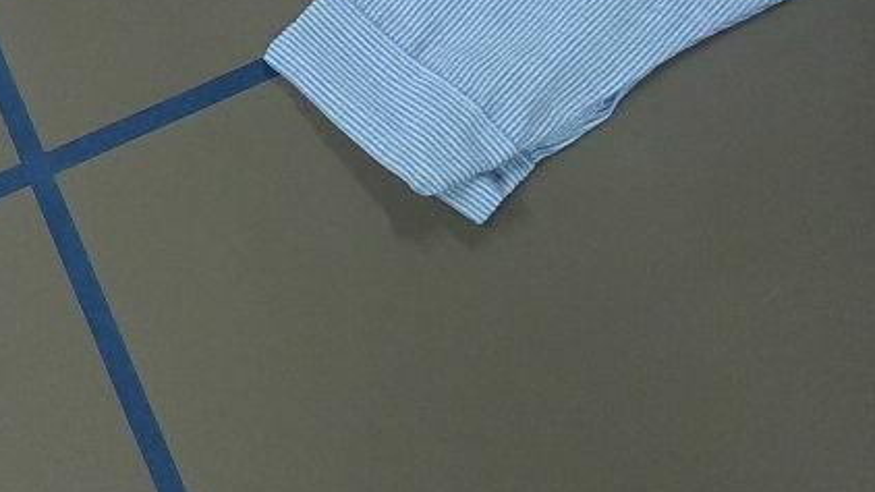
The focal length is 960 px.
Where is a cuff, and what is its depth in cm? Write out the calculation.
Pixel: (415, 123)
Endpoints: (297, 21), (503, 198)
Size in the image = √((503 - 297)² + (198 - 21)²) = 272 px
Physical size ≈ 11.2 cm
Distance from the camera = focal length · physical size / size in the image = 960 · 11.2 / 272 = 39.5 cm
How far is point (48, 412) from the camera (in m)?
0.38
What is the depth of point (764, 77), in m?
0.41
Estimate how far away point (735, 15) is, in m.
0.41
